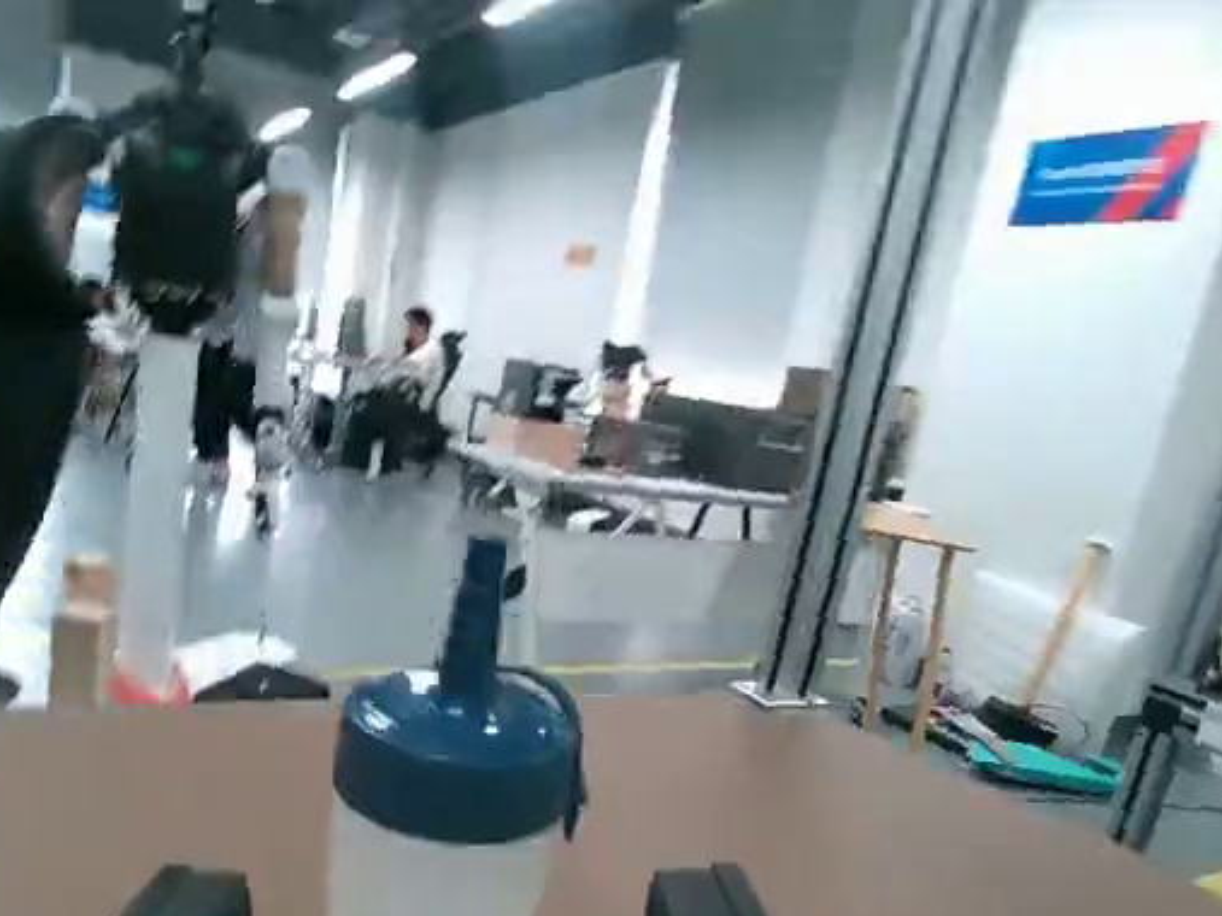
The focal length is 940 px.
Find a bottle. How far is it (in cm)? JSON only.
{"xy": [461, 794], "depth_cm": 18.5}
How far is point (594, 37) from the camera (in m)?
5.958
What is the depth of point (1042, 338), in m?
3.334
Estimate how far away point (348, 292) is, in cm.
621.9
